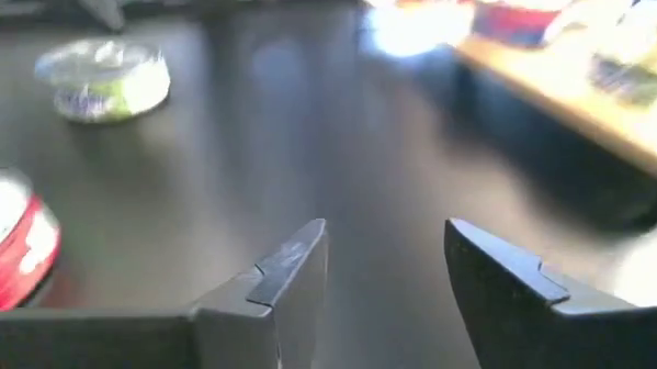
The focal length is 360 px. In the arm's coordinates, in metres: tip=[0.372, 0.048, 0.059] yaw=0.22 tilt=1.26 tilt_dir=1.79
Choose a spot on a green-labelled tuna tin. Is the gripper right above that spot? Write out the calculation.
Green-labelled tuna tin: at (108, 77)
Where the gripper would land: (376, 345)
Gap right in the image: about -0.201 m
Gap up in the image: about 0.183 m
Image right, in the arm's axes = (cos(yaw), sin(yaw)) = (cos(0.22), sin(0.22)) = (0.976, 0.218)
Image up, in the arm's axes = (-sin(yaw), cos(yaw)) = (-0.218, 0.976)
Move = gap right * image right + gap up * image up = -0.201 * (0.976, 0.218) + 0.183 * (-0.218, 0.976) = (-0.236, 0.135) m
Goal = tip + move = (0.372, 0.048) + (-0.236, 0.135) = (0.136, 0.183) m
Distance to move = sqrt((-0.236)^2 + 0.135^2) = 0.272 m
Lined up (within 0.02 m)? 0.272 >= 0.02, so no
